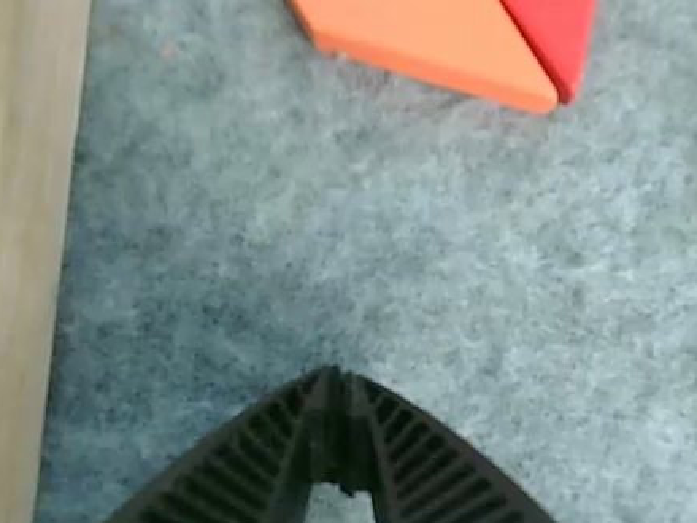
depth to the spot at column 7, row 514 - 0.127 meters
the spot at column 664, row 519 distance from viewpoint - 0.131 meters
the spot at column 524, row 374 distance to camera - 0.135 meters
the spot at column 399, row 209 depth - 0.140 meters
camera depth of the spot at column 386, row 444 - 0.105 meters
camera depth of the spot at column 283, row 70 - 0.145 meters
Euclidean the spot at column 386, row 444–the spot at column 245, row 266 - 0.050 meters
